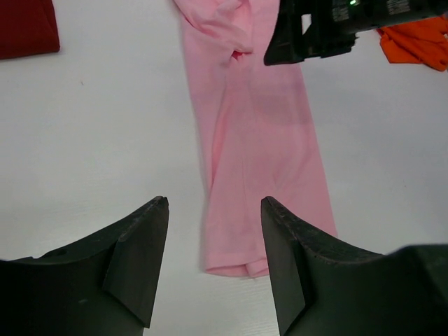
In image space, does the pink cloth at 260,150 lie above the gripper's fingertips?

Yes.

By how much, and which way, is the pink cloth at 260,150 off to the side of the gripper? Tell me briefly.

Roughly 0.061 m right.

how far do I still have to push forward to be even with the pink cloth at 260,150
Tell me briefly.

Still 0.217 m.

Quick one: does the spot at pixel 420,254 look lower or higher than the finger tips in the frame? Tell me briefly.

In the frame, the spot at pixel 420,254 appears lower than the finger tips.

